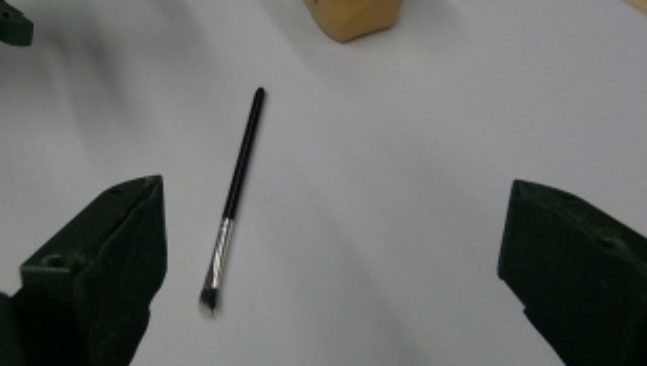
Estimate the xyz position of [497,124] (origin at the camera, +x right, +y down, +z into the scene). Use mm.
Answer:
(109, -37, 295)

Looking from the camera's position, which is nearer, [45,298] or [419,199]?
[45,298]

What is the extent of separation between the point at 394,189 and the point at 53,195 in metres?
0.215

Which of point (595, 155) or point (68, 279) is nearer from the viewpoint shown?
point (68, 279)

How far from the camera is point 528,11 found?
34.8cm

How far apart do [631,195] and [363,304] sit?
16.4cm

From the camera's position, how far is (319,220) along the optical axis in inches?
10.43

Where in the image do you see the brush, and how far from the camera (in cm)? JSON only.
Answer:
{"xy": [235, 197], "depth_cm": 26.9}

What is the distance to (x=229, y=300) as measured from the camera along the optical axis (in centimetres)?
24.3

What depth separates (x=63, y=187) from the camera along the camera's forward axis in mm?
282

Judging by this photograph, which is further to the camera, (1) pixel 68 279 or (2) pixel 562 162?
(2) pixel 562 162

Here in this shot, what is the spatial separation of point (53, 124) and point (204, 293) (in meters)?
0.177

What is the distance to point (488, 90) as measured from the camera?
1.016 feet

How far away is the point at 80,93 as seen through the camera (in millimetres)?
322

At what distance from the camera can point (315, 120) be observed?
0.302 meters

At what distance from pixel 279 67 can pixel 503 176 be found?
16.7cm

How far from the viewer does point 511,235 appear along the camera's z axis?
0.316 ft

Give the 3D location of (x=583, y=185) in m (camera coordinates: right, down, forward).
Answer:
(0.148, 0.001, 0.272)
